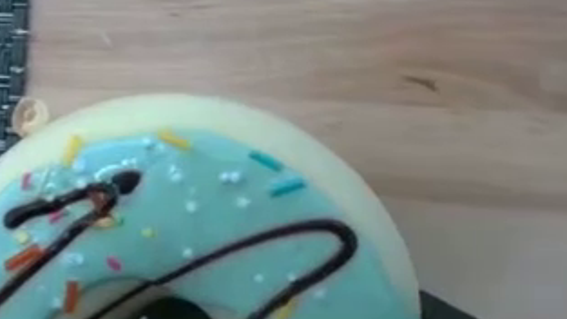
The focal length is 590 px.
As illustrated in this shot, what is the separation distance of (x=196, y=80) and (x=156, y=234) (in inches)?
1.68

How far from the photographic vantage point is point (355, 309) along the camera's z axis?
0.263ft

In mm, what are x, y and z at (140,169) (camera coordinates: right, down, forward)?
(-19, 1, 78)

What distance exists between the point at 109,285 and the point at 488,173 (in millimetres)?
73

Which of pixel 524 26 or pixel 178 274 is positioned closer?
pixel 178 274

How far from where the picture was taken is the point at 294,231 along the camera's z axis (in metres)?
0.08

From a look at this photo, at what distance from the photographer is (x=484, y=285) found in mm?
111

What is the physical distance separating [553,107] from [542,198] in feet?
0.06

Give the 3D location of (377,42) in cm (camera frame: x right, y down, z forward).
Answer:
(1.7, -2.2, 11.4)

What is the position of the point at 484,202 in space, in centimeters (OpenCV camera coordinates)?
(3.7, 0.8, 11.2)

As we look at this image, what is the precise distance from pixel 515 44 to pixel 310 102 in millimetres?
40

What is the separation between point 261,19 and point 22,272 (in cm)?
6.4

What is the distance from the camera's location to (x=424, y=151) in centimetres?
11.3

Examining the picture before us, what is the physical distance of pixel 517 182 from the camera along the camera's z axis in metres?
0.11

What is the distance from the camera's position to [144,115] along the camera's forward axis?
0.08m

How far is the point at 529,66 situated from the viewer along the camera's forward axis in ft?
0.38

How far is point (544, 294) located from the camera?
0.365ft

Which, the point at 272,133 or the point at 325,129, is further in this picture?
the point at 325,129

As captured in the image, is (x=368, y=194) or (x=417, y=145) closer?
(x=368, y=194)

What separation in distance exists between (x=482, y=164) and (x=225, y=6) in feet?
0.19

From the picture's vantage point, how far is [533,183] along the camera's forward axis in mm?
113
